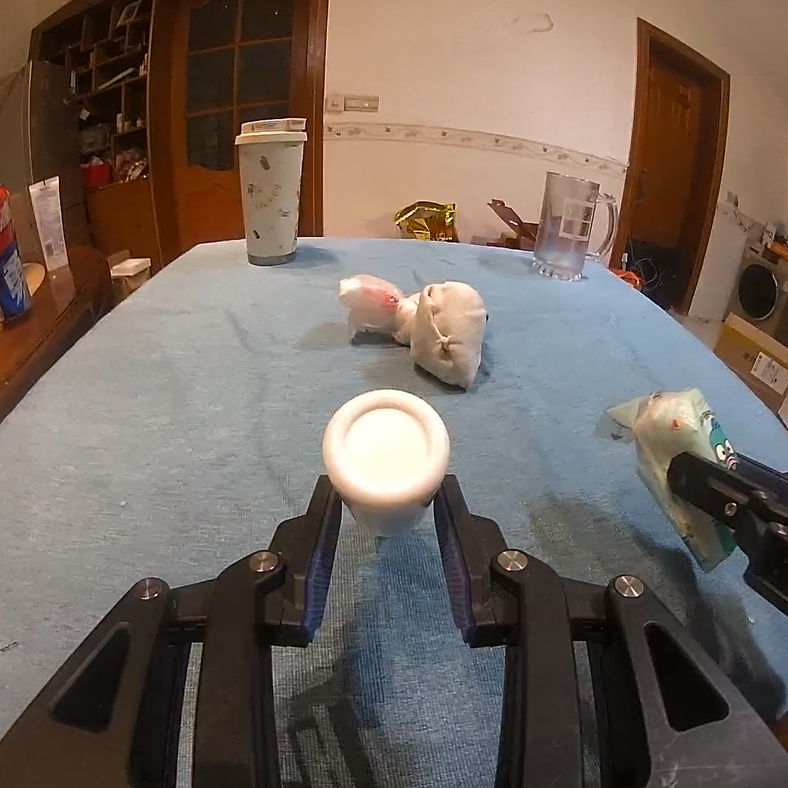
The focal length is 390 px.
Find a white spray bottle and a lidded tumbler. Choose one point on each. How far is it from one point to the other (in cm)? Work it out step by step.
White spray bottle: at (385, 450), depth ≈ 8.9 cm
Lidded tumbler: at (270, 198), depth ≈ 41.5 cm
Offset in the image plane ≈ 27.8 cm
Depth offset = 41.5 − 8.9 = 32.6 cm
Distance = √(offset in the image plane² + depth offset²) = √(27.8² + 32.6²) = 42.8 cm
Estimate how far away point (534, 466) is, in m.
0.20
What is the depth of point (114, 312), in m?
0.34
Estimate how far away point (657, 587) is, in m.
0.14
